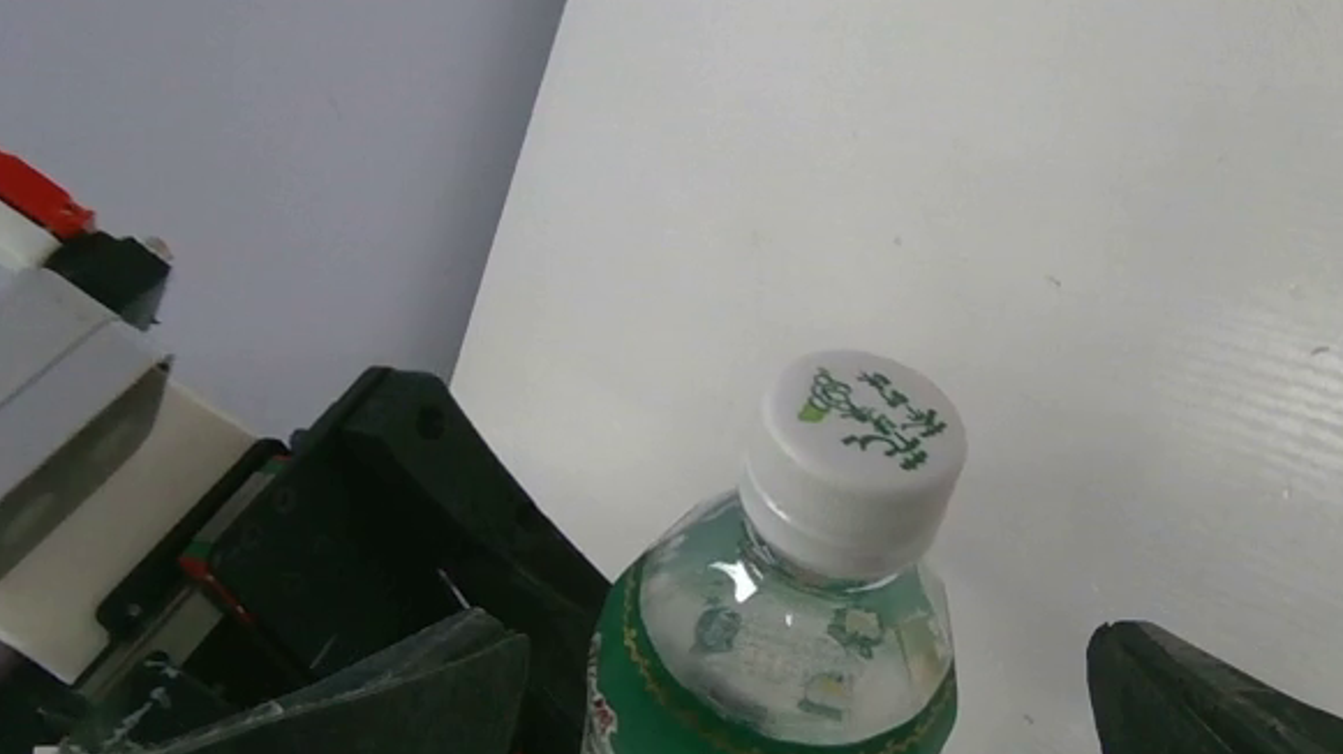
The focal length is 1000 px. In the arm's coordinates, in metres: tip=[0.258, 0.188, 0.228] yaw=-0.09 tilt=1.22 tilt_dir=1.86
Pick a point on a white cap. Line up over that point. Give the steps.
White cap: pixel (858, 438)
Going straight down, the gripper lands at: (803, 620)
Offset right in the picture ~ 0.019 m
Offset up in the picture ~ 0.023 m
Picture right, in the arm's axes = (cos(yaw), sin(yaw)) = (cos(-0.09), sin(-0.09)) = (0.996, -0.090)
Picture up, in the arm's axes = (-sin(yaw), cos(yaw)) = (0.090, 0.996)
Move = offset right * picture right + offset up * picture up = 0.019 * (0.996, -0.090) + 0.023 * (0.090, 0.996) = (0.021, 0.021) m
Target = tip + move = (0.258, 0.188) + (0.021, 0.021) = (0.279, 0.209) m
Length of the move = sqrt(0.021**2 + 0.021**2) = 0.030 m
Lined up to begin with (within 0.02 m)? 0.030 >= 0.02, so no
